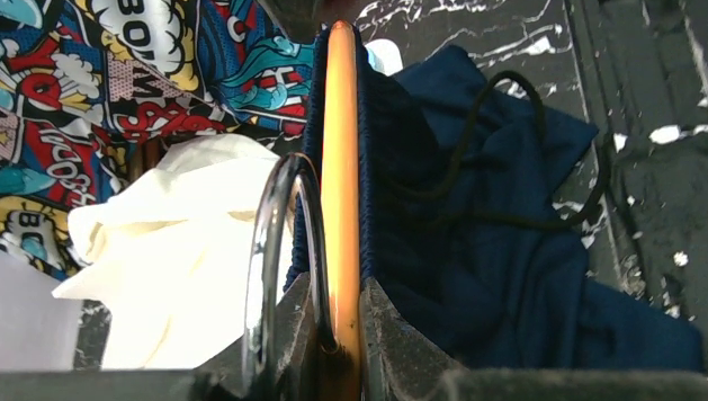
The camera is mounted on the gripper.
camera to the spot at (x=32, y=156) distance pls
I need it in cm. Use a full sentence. The estimated depth of the spot at (x=32, y=156) from the camera is 58.8 centimeters.
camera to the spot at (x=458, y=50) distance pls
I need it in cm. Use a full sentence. The estimated depth of the spot at (x=458, y=50) from the camera is 43.1 centimeters.
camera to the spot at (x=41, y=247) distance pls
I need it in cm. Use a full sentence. The estimated depth of the spot at (x=41, y=247) from the camera is 68.7 centimeters.
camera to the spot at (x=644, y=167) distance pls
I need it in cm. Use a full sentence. The estimated depth of the spot at (x=644, y=167) from the camera is 34.8 centimeters.
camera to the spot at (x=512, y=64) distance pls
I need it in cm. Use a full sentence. The estimated depth of the spot at (x=512, y=64) from the camera is 43.3 centimeters.
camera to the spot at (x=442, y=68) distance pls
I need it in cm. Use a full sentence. The estimated depth of the spot at (x=442, y=68) from the camera is 43.3 centimeters.
